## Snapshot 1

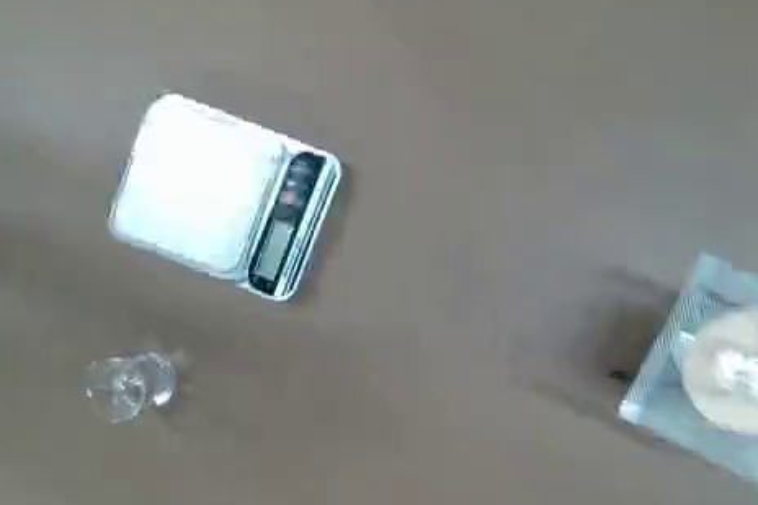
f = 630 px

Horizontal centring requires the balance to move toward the right.
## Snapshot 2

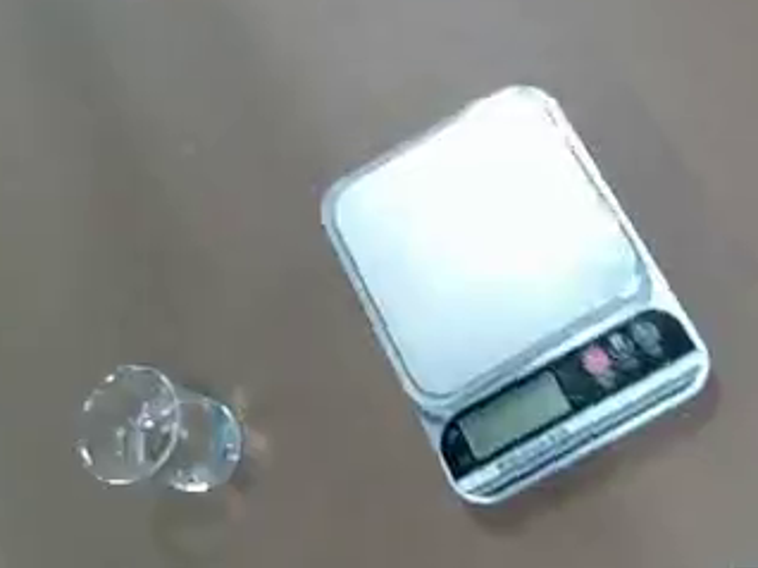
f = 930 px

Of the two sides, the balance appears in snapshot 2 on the right.
